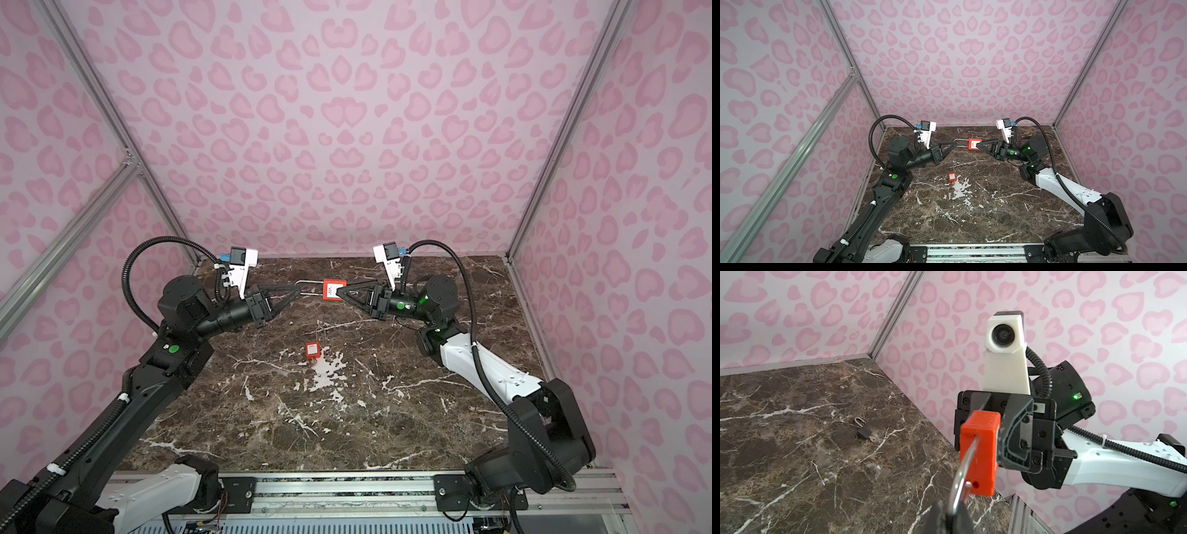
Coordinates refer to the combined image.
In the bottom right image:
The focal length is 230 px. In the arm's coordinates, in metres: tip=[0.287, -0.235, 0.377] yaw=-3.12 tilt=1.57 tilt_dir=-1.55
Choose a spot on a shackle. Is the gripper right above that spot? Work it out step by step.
Shackle: pixel (957, 493)
Spot straight below the gripper: (944, 516)
Offset right in the image ≈ -0.001 m
Offset up in the image ≈ 0.002 m
Image right, in the arm's axes = (cos(yaw), sin(yaw)) = (cos(-3.12), sin(-3.12)) = (-1.000, -0.022)
Image up, in the arm's axes = (-sin(yaw), cos(yaw)) = (0.022, -1.000)
Move = offset right * image right + offset up * image up = -0.001 * (-1.000, -0.022) + 0.002 * (0.022, -1.000) = (0.001, -0.002) m
Goal = tip + move = (0.287, -0.235) + (0.001, -0.002) = (0.288, -0.237) m
Length of the move = sqrt(0.001^2 + (-0.002)^2) = 0.002 m
Lined up (within 0.02 m)? 0.002 < 0.02, so yes
